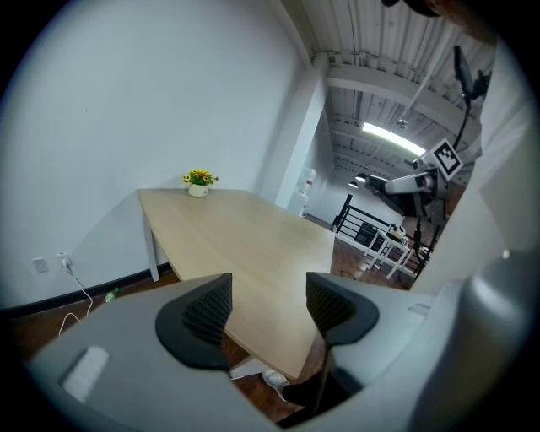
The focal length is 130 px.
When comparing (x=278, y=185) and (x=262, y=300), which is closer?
(x=262, y=300)

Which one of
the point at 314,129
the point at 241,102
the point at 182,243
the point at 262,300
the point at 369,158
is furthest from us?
the point at 369,158

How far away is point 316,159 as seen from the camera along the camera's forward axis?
291.7 centimetres

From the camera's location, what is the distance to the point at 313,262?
0.503 m

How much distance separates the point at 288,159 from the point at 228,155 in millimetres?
708

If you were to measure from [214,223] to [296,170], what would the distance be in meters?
1.382

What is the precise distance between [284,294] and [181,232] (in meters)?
0.397

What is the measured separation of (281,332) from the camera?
0.215 meters

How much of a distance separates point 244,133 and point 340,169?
4586 mm

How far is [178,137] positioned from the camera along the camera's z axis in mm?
604

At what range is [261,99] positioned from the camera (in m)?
0.926

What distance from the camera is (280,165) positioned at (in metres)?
1.441

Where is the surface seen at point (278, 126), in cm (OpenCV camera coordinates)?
(10.3, -101.5, 129.8)

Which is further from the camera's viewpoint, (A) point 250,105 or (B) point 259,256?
(A) point 250,105

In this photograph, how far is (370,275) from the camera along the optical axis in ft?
6.793

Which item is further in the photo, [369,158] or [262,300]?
[369,158]

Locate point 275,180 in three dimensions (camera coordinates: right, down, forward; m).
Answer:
(0.067, -0.417, 1.497)

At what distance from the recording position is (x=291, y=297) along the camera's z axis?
0.314 meters

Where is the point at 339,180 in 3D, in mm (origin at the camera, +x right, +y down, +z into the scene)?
(2669, -1296, 4439)

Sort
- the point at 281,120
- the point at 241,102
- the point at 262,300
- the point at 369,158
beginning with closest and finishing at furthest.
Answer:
the point at 262,300 < the point at 241,102 < the point at 281,120 < the point at 369,158

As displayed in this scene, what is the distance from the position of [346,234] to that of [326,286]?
4270 mm

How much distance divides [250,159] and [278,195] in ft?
1.802

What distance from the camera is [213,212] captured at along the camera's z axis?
0.626m
